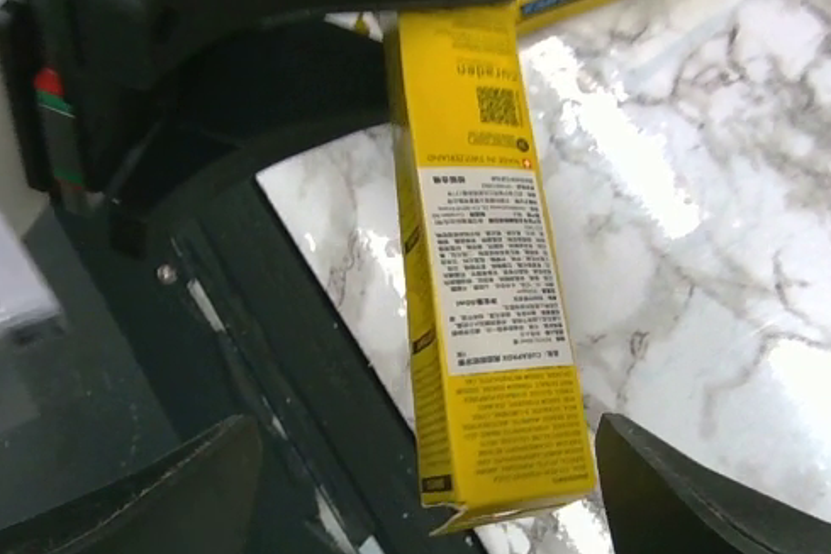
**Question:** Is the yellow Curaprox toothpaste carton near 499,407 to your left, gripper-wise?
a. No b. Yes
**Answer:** a. No

